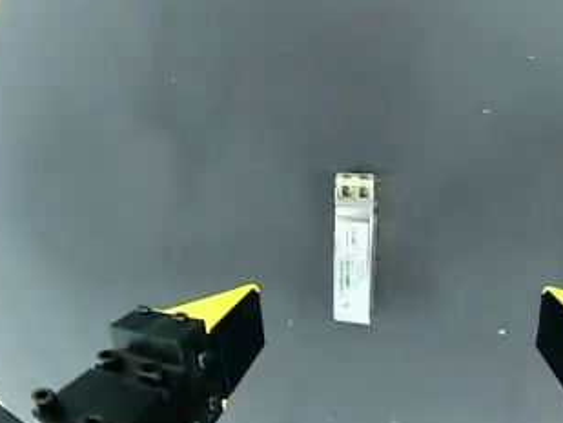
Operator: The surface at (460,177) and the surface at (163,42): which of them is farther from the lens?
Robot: The farther one is the surface at (163,42).
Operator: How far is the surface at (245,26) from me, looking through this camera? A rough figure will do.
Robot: It's roughly 154 millimeters from the lens.
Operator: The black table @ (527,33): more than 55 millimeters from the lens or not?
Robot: yes
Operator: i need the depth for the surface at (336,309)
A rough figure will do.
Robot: 142 millimeters from the camera.
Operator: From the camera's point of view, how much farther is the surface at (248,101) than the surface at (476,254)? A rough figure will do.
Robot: About 31 millimeters further away.
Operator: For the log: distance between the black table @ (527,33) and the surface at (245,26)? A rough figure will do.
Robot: About 118 millimeters.
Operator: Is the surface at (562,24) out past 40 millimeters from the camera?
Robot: yes
